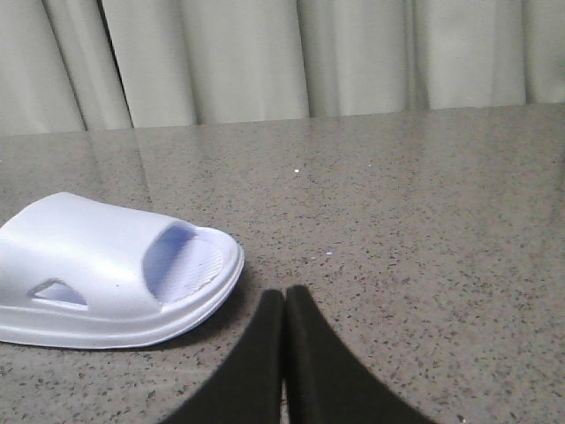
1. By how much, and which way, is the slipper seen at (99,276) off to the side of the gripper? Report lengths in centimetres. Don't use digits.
left: nine centimetres
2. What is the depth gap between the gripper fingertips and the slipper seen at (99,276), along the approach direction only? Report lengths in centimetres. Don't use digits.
ten centimetres
